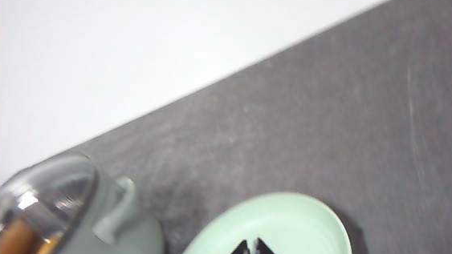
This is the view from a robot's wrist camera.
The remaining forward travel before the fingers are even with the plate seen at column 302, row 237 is 214 mm.
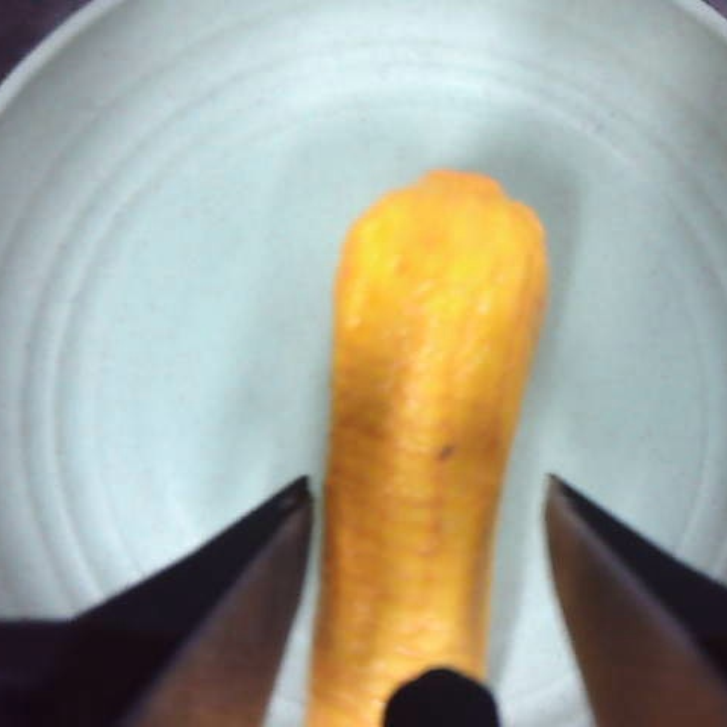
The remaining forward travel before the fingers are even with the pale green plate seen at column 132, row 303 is 34 mm.
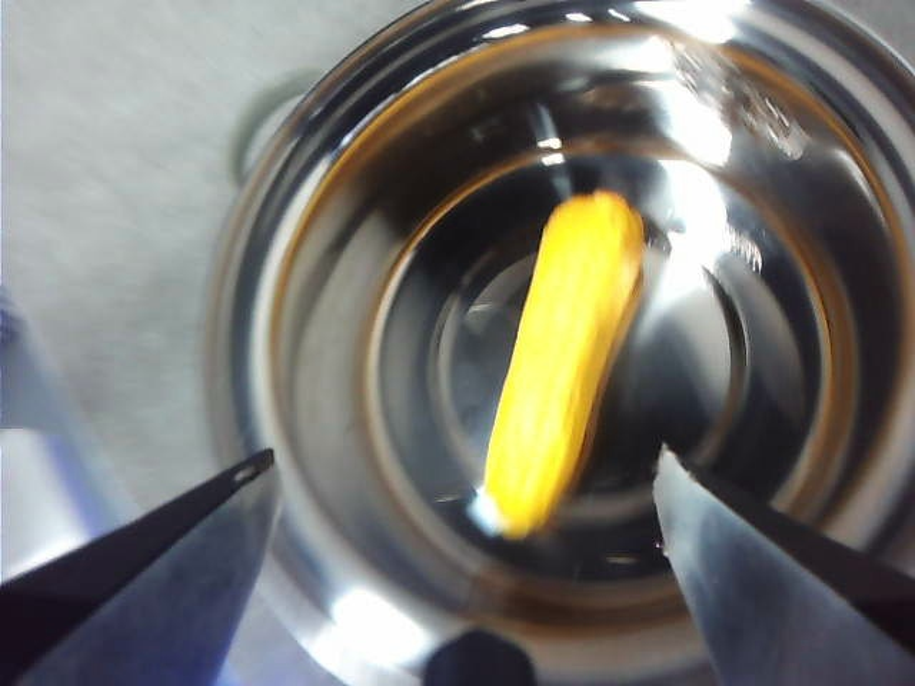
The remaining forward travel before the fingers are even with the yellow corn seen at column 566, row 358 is 104 mm.
